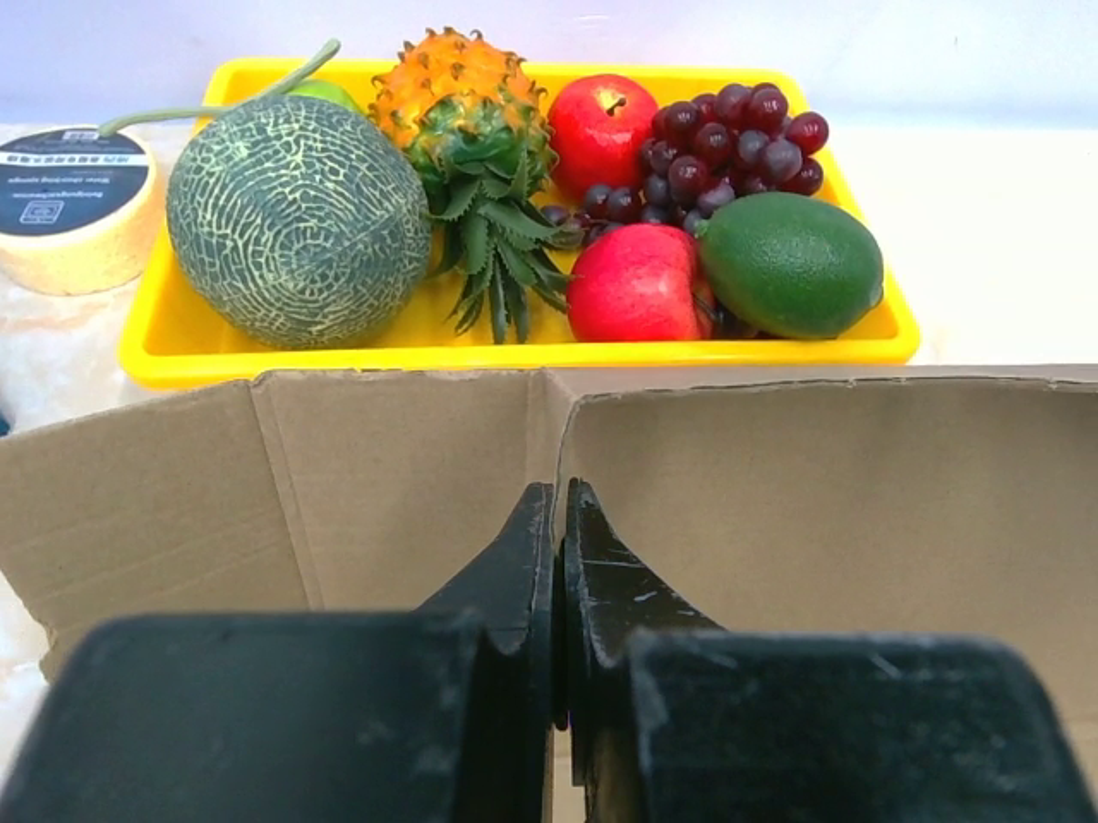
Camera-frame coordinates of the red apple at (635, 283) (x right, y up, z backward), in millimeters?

[36, 60, -315]

